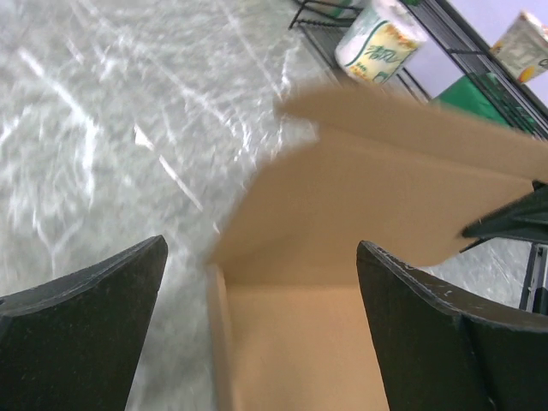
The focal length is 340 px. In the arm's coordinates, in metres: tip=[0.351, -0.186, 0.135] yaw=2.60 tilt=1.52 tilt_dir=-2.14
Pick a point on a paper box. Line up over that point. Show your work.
Paper box: at (398, 173)
Spot straight below the gripper: (190, 323)
Offset right in the image ≈ 0.076 m
Offset up in the image ≈ 0.058 m
Image right, in the arm's axes = (cos(yaw), sin(yaw)) = (cos(2.60), sin(2.60)) = (-0.857, 0.516)
Image up, in the arm's axes = (-sin(yaw), cos(yaw)) = (-0.516, -0.857)
Move = offset right * image right + offset up * image up = 0.076 * (-0.857, 0.516) + 0.058 * (-0.516, -0.857) = (-0.095, -0.010) m
Target = tip + move = (0.351, -0.186) + (-0.095, -0.010) = (0.256, -0.196) m
Length of the move = sqrt((-0.095)^2 + (-0.010)^2) = 0.096 m
Lined up before moving (within 0.02 m)? 0.096 >= 0.02, so no
